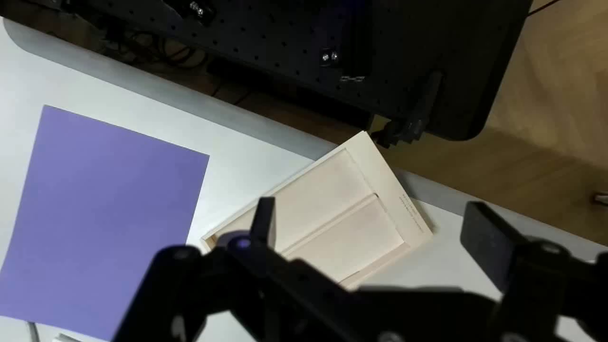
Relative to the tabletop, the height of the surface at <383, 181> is 0.029 m.
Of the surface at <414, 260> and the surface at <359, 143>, the surface at <359, 143> is higher.
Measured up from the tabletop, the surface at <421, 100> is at 0.018 m.
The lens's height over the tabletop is 0.522 m.
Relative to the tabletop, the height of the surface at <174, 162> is 0.000 m.
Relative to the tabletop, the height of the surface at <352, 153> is 0.023 m.
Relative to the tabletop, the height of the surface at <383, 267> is 0.018 m.
